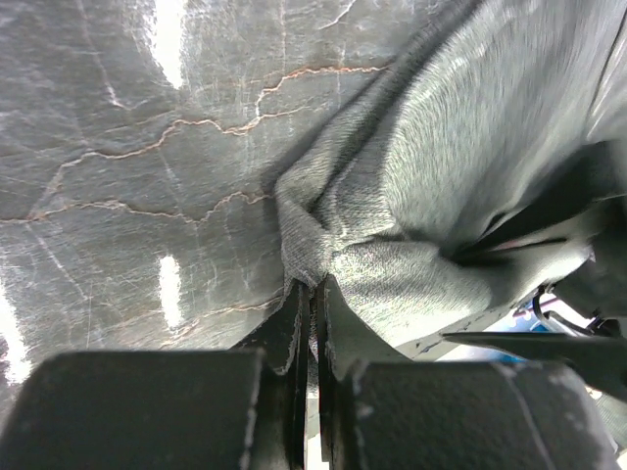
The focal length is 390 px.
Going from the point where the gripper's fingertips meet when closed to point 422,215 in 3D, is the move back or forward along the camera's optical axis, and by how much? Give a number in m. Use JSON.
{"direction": "forward", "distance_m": 0.024}

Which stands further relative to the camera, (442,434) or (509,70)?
(509,70)

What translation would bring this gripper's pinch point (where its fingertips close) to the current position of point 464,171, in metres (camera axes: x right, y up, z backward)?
(0.068, 0.048, -0.024)

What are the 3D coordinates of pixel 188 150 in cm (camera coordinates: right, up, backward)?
(-3.2, 2.1, -9.3)

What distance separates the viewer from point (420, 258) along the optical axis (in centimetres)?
17.6

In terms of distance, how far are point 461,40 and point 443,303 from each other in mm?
119

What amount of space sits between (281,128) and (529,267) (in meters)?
0.179

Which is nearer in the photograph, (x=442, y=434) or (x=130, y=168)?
(x=442, y=434)

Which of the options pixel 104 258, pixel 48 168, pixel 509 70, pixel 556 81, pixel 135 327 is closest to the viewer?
pixel 48 168

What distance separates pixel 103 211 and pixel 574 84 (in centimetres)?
20.7

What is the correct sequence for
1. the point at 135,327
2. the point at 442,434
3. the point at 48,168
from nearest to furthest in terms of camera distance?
1. the point at 442,434
2. the point at 48,168
3. the point at 135,327

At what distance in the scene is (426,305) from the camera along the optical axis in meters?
0.184

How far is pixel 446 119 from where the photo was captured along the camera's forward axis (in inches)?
5.57

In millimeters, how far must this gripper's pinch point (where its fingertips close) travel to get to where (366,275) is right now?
23

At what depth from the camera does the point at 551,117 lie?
0.188m

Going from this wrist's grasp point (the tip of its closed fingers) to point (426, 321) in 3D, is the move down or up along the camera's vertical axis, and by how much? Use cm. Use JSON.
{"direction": "down", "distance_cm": 2.4}

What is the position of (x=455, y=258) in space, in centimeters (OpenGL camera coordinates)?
(7.8, -1.2, -21.9)

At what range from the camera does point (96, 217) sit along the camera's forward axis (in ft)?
0.297

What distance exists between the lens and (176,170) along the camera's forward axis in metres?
0.095

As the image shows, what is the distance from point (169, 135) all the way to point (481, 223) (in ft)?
0.584

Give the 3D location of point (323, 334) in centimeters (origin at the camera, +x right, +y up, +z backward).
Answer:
(0.1, -2.3, -9.0)

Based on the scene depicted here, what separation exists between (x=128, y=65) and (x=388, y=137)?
77mm

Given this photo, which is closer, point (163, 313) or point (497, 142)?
point (163, 313)

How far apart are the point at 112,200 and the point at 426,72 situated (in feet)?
0.317

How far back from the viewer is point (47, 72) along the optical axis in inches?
2.67

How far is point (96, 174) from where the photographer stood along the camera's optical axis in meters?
0.084

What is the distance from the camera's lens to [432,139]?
5.62 inches
